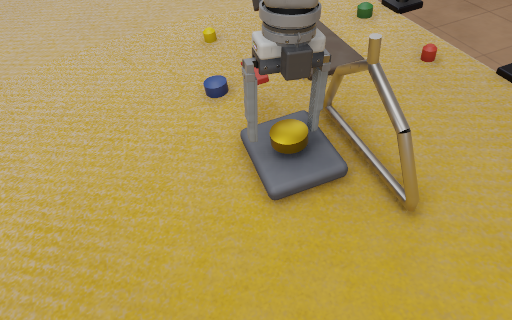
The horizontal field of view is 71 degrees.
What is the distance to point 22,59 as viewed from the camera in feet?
3.01

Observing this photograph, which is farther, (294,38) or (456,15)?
(456,15)

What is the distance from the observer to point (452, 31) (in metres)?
2.20

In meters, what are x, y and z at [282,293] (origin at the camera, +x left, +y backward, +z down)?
(-0.030, -0.401, 0.150)

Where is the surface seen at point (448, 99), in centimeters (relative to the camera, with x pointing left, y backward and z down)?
(-32.2, -59.8, -10.1)

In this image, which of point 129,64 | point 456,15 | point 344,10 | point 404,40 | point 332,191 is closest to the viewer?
point 332,191

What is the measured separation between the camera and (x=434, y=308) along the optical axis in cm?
37.0

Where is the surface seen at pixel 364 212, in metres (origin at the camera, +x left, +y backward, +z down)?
(-0.141, -0.463, 0.068)

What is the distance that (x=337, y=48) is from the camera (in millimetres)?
730

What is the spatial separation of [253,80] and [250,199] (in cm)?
16.6

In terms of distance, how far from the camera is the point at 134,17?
1.02 meters

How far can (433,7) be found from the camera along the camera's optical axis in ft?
8.05

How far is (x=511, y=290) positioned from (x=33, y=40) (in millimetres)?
1181

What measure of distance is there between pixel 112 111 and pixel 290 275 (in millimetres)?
486

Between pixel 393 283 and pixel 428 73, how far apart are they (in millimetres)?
428

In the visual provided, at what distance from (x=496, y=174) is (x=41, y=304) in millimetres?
602

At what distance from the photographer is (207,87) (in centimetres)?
67.5

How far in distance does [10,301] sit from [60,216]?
0.13m

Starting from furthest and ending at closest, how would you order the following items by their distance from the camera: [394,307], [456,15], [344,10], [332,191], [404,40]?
[456,15], [344,10], [404,40], [332,191], [394,307]

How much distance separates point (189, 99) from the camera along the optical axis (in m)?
0.69

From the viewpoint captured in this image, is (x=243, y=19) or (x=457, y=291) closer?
(x=457, y=291)

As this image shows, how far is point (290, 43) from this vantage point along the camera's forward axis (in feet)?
1.30
